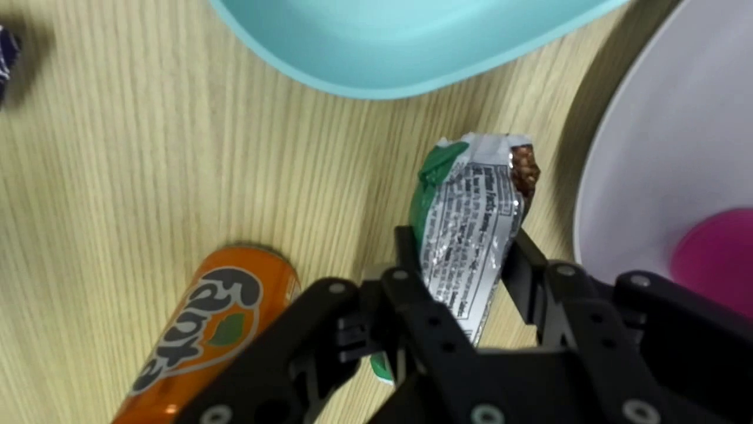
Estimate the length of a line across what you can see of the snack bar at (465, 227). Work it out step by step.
Actual size ≈ 3.8 cm
Edges: (411, 207), (511, 244)
Size in the image = √((511 - 411)² + (244 - 207)²) = 107 px
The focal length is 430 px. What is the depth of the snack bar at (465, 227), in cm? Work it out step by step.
Depth = focal length · actual size / size in the image = 430 · 3.8 / 107 = 15.3 cm
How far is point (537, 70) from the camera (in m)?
0.18
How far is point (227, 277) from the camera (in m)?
0.20
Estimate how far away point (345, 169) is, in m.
0.21
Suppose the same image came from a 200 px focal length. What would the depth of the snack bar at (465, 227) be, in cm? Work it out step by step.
Depth = focal length · actual size / size in the image = 200 · 3.8 / 107 = 7.1 cm
